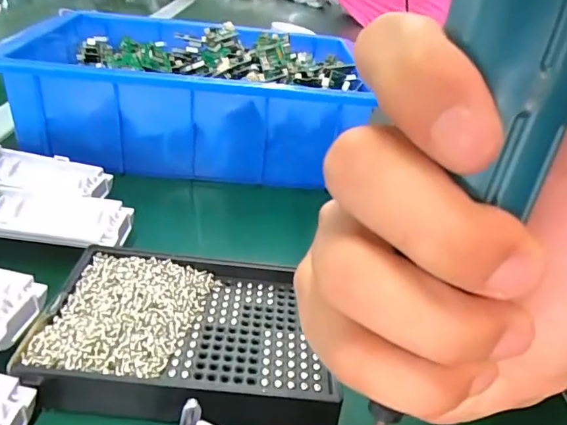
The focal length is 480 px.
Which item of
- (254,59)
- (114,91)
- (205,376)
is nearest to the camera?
(205,376)

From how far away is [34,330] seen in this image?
0.702ft

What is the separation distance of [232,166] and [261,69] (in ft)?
0.405

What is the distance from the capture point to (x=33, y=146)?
1.214 feet

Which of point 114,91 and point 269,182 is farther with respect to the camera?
point 269,182

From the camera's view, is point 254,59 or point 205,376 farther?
point 254,59

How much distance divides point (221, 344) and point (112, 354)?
0.050 metres

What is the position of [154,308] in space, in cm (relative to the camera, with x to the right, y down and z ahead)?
(-6.4, 4.7, 23.7)

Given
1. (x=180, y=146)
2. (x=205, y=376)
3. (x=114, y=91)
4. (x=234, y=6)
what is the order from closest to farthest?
(x=205, y=376)
(x=114, y=91)
(x=180, y=146)
(x=234, y=6)

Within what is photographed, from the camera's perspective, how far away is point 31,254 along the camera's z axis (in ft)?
0.903

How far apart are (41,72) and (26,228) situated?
112mm

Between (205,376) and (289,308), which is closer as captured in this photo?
(205,376)

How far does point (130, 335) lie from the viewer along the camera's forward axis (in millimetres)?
220

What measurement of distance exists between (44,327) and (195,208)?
0.581 feet

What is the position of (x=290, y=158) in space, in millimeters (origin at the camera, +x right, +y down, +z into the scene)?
(5, -43, 386)

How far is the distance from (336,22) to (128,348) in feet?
3.854

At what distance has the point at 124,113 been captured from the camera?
0.354m

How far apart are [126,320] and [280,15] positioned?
1.225 m

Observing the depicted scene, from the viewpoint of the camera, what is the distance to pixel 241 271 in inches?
10.74

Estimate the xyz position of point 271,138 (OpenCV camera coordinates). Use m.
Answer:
(-0.009, -0.057, 0.376)

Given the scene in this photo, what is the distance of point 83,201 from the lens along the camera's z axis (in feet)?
0.986

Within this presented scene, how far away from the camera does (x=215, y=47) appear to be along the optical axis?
0.474 metres

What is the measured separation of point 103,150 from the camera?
1.221 feet
